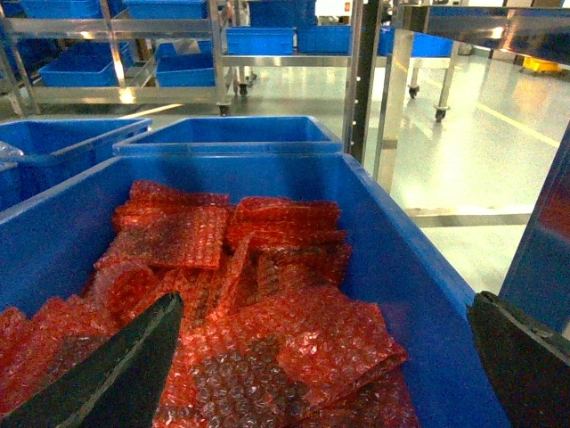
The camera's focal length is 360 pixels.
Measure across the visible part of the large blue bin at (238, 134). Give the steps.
Physical size ≈ 35.4 cm
Edges: (134, 136), (333, 134)
Size in the image = √((333 - 134)² + (136 - 134)²) = 199 px
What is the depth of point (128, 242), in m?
0.420
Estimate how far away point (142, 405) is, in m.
0.079
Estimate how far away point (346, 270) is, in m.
0.455
